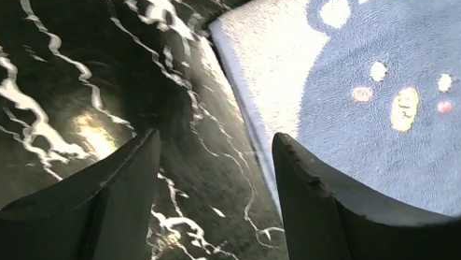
Where along the depth axis is the towel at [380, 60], counting from the camera?
Answer:
25.1 centimeters
Give the horizontal offset in the image from the fingertips to the towel.
Answer:
Right by 11.2 centimeters
